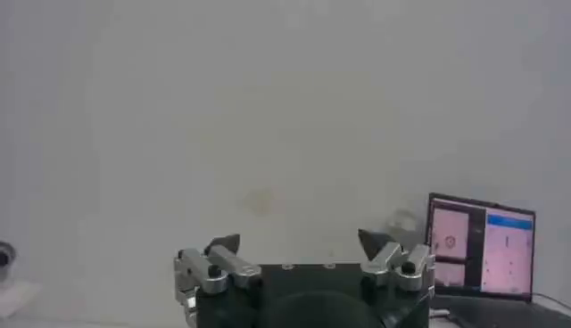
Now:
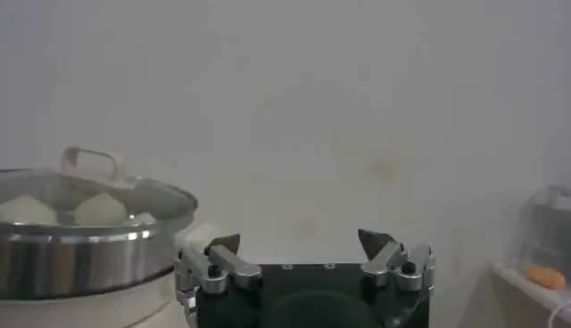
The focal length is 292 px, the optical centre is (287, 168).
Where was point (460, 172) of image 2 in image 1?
[329, 201]
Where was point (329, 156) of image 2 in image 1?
[203, 190]
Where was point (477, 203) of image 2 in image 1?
[345, 229]
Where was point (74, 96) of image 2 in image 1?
out of view
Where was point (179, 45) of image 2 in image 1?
[25, 70]
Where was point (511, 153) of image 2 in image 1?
[370, 182]
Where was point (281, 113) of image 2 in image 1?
[150, 147]
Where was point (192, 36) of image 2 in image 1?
[42, 61]
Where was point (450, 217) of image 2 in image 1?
[321, 244]
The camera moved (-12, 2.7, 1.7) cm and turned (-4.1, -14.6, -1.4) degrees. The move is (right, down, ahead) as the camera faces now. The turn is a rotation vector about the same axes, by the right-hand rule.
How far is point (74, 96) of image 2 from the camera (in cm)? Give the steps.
Same point in image 1: out of view, so can't triangulate
Depth by eye ~ 69.5 cm
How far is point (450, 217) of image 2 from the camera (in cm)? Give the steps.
Same point in image 1: (321, 244)
Lens distortion: small
Without the rotation = (321, 244) rotated by (4.1, 14.6, 1.4) degrees = (397, 228)
Parallax in x = 397 - 450 = -53 px
Pixels from centre = 397 - 287 = 110 px
Depth = (focal length * move right - pixels from centre * move ahead) / parallax = (292 * (-12) - 110 * 1.7) / (-53) = (-3504 - 187) / (-53) = -3691 / (-53) = 69.6 cm
